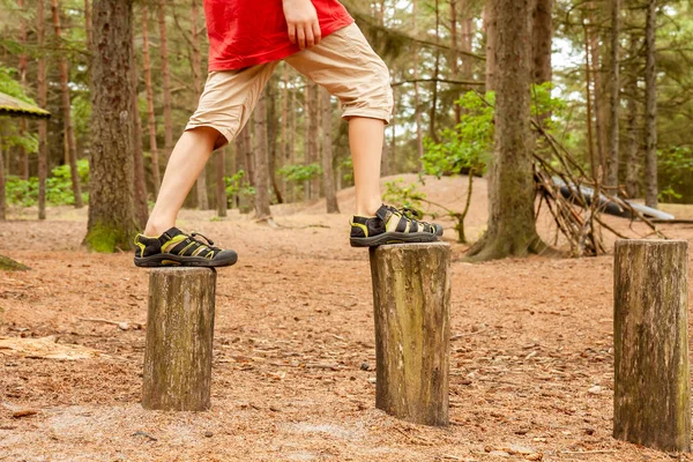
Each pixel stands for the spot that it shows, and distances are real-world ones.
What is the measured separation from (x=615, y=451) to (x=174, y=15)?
1832cm

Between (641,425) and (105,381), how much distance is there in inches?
94.3

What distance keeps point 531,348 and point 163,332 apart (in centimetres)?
309

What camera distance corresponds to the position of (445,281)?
9.83ft

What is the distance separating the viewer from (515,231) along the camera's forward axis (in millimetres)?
9602

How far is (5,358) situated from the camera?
3.77 meters

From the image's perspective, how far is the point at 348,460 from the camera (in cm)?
251

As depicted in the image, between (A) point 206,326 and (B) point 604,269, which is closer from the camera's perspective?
(A) point 206,326

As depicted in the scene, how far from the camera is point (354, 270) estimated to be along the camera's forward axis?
28.9 ft

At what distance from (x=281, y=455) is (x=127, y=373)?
4.89 ft

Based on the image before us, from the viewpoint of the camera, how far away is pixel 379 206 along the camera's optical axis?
318 centimetres

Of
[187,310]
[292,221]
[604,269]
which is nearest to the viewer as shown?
[187,310]

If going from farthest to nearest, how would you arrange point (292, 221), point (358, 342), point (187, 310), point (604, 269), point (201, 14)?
point (201, 14) > point (292, 221) > point (604, 269) > point (358, 342) > point (187, 310)

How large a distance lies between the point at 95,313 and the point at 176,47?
23210mm

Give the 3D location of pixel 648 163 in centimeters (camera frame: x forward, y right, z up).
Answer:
(1836, 745, 167)

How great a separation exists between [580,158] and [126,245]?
74.6 ft

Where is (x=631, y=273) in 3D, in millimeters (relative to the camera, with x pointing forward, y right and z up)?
(3014, 1153, -171)

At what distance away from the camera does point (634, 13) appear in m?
23.4

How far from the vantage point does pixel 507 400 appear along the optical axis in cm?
384

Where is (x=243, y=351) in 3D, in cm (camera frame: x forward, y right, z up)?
(475, -66, -77)

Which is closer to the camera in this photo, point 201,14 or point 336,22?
point 336,22

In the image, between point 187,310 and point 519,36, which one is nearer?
point 187,310

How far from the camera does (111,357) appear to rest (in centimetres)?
414
